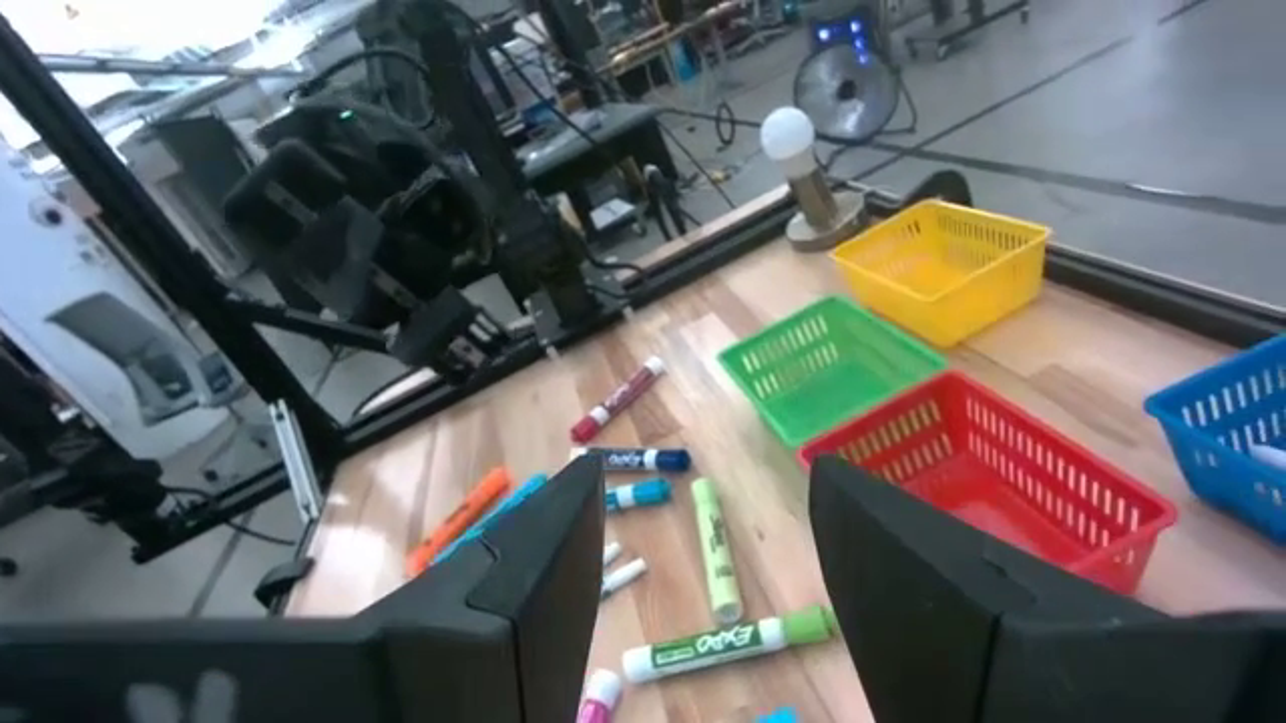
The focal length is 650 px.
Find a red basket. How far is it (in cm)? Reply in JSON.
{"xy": [945, 440], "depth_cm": 40.7}
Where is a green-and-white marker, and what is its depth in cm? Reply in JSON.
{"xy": [712, 649], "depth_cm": 35.5}
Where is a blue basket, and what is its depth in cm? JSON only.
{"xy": [1220, 410], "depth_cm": 31.8}
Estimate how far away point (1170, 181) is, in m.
2.103
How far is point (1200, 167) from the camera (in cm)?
210.2
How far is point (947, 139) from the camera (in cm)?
317.0
